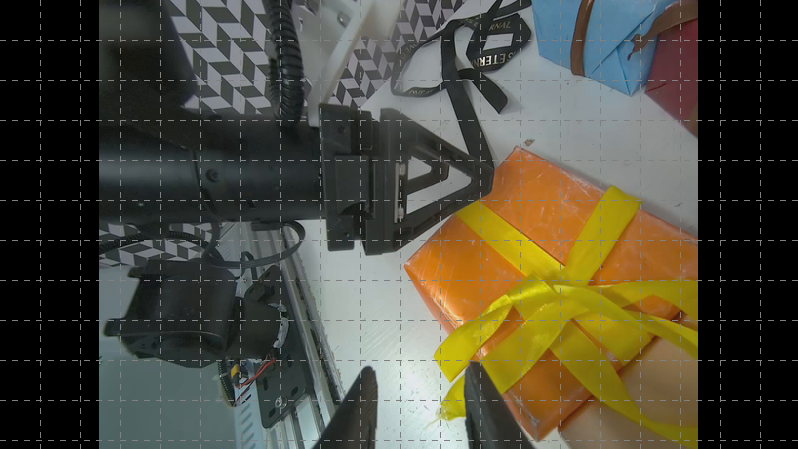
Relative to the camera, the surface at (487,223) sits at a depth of 17.8 cm.
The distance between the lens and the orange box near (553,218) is 16.2 cm.
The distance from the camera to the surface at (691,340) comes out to 11.5 cm.
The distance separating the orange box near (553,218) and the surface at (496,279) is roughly 5.2 cm.
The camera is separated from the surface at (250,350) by 27.8 cm.
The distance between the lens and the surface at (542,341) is 13.7 cm.
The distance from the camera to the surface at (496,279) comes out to 16.1 cm.
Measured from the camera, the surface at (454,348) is 15.9 cm away.
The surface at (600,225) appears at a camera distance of 14.7 cm.
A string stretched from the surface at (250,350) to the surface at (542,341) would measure 29.2 cm.
